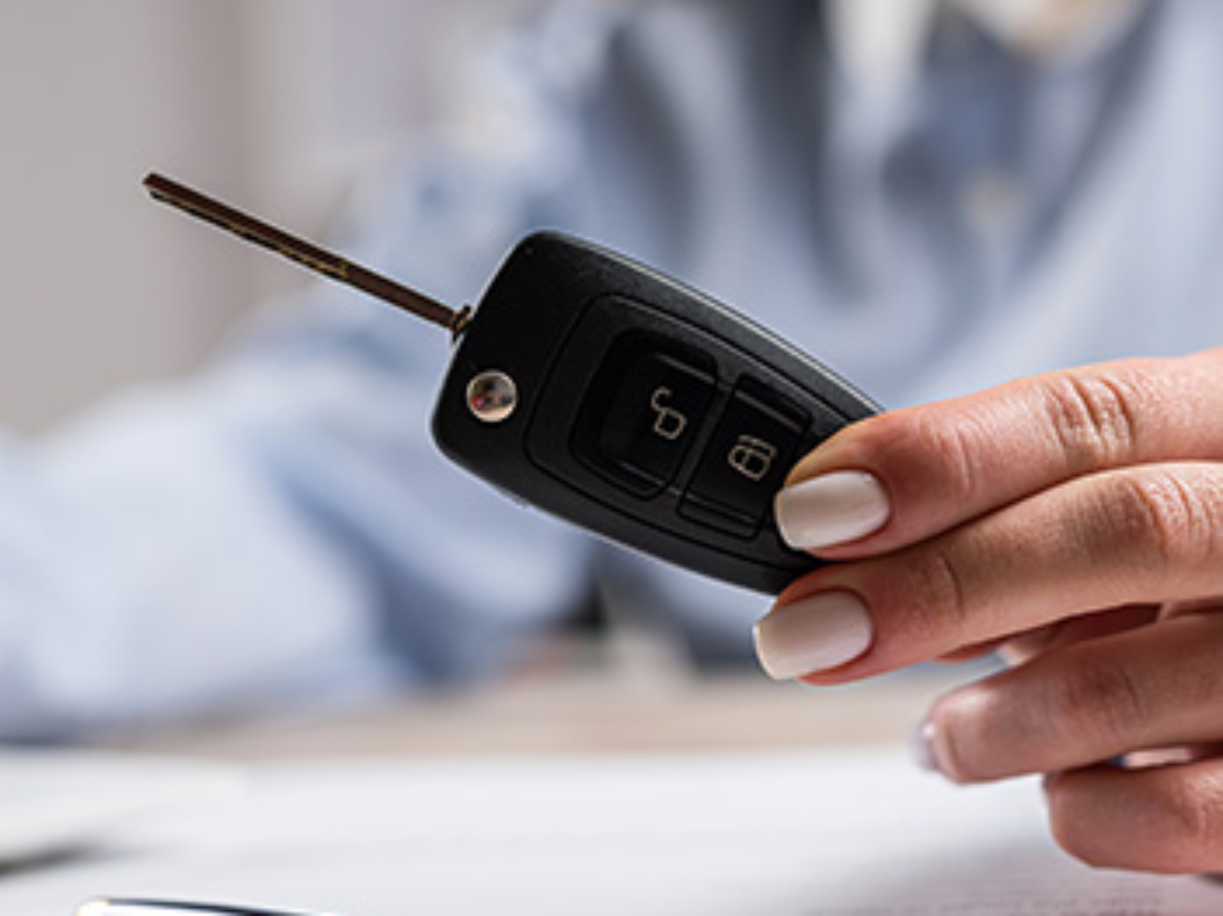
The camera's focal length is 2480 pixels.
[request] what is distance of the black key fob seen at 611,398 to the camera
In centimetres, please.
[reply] around 41.8 centimeters
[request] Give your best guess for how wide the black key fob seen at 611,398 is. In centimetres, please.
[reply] around 4.3 centimeters
